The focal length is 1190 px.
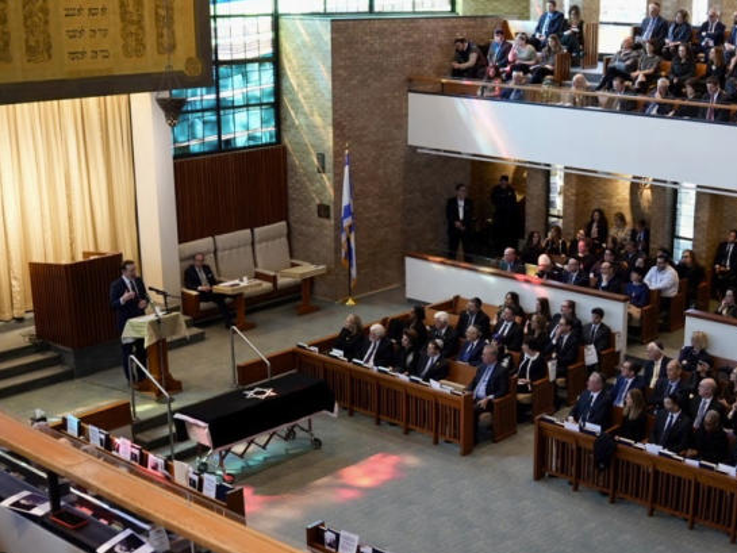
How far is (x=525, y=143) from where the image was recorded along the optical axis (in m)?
16.5

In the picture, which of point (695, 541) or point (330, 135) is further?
point (330, 135)

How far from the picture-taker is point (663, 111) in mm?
14982

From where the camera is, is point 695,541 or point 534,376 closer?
point 695,541

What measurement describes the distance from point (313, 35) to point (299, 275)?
10.9ft

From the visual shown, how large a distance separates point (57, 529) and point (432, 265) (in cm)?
1270

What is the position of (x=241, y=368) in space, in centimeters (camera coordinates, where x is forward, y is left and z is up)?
(1315, 138, -101)

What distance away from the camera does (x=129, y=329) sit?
508 inches

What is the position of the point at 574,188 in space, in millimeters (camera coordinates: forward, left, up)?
(18194, -3157, 1354)

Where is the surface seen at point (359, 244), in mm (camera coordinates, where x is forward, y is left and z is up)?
(17551, 131, 471)

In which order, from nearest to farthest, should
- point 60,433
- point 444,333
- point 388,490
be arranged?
point 60,433, point 388,490, point 444,333

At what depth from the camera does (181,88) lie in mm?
14929

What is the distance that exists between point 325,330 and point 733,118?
5891 mm

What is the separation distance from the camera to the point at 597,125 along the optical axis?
15686 millimetres

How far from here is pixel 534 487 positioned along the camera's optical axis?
1131 cm

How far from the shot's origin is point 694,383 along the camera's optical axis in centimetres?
1172

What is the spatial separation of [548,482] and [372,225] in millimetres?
7022

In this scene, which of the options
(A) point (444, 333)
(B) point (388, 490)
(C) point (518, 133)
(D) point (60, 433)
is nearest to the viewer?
(D) point (60, 433)

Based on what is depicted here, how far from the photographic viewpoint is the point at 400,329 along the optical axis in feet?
46.1

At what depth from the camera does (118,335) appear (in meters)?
14.4

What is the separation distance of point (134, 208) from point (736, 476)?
355 inches

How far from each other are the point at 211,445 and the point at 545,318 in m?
4.71

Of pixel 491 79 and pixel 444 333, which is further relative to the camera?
pixel 491 79
